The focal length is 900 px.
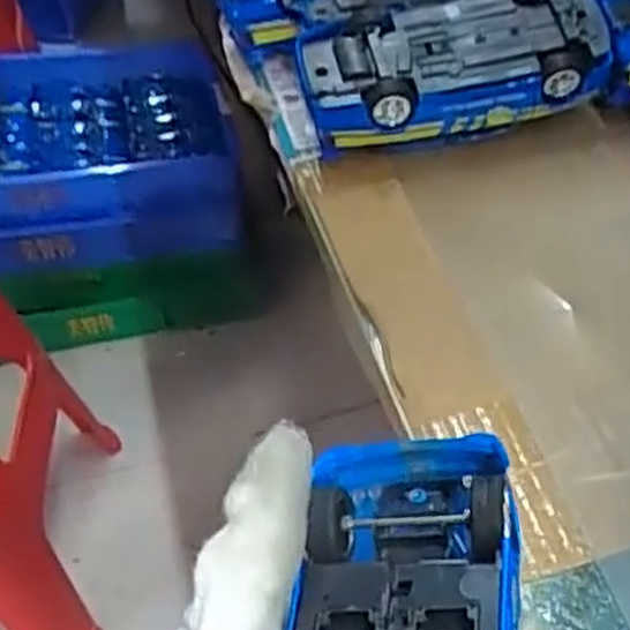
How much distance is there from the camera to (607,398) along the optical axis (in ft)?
0.982

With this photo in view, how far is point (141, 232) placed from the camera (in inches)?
52.83

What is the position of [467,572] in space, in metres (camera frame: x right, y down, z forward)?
(0.035, 0.059, 0.198)

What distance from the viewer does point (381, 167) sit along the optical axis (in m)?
0.412

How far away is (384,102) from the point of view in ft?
1.267

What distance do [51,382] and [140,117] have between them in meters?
0.493

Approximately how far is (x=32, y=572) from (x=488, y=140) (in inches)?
29.96

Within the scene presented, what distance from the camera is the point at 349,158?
415 millimetres

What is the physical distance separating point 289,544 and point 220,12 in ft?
1.206

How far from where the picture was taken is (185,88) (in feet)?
4.952

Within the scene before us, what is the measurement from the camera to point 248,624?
0.188 m

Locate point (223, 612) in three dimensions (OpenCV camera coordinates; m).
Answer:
(-0.020, 0.063, 0.189)

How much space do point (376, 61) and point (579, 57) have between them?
86 millimetres

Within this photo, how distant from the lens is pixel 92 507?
3.981 feet

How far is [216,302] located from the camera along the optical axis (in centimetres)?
137.9

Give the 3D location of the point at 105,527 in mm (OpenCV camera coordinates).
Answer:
(-270, 279, 1194)

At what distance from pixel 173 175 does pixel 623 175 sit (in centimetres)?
99.3

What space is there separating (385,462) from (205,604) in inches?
2.66
